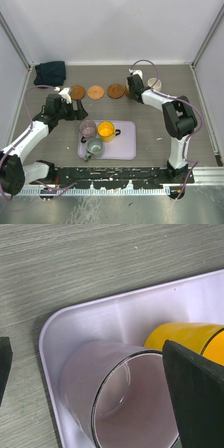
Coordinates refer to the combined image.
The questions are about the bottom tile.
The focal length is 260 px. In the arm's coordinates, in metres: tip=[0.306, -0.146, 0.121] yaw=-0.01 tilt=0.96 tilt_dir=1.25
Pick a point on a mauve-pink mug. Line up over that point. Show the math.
Mauve-pink mug: pixel (133, 420)
Where the gripper would land: (44, 334)
Error right in the picture: about 0.078 m
Error up in the picture: about -0.080 m
Picture right, in the arm's axes = (cos(yaw), sin(yaw)) = (cos(-0.01), sin(-0.01)) = (1.000, -0.010)
Picture up, in the arm's axes = (-sin(yaw), cos(yaw)) = (0.010, 1.000)
Move = error right * picture right + error up * picture up = 0.078 * (1.000, -0.010) + (-0.080) * (0.010, 1.000) = (0.077, -0.081) m
Target = tip + move = (0.306, -0.146) + (0.077, -0.081) = (0.383, -0.227) m
Length of the move = sqrt(0.077^2 + (-0.081)^2) = 0.112 m
Lined up already (within 0.02 m)? 0.112 >= 0.02, so no
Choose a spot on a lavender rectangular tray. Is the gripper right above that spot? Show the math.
Lavender rectangular tray: pixel (103, 311)
Where the gripper would land: (44, 334)
Error right in the picture: about 0.063 m
Error up in the picture: about 0.023 m
Picture right, in the arm's axes = (cos(yaw), sin(yaw)) = (cos(-0.01), sin(-0.01)) = (1.000, -0.010)
Picture up, in the arm's axes = (-sin(yaw), cos(yaw)) = (0.010, 1.000)
Move = error right * picture right + error up * picture up = 0.063 * (1.000, -0.010) + 0.023 * (0.010, 1.000) = (0.063, 0.022) m
Target = tip + move = (0.306, -0.146) + (0.063, 0.022) = (0.369, -0.124) m
Length of the move = sqrt(0.063^2 + 0.022^2) = 0.067 m
Lined up (within 0.02 m)? 0.067 >= 0.02, so no
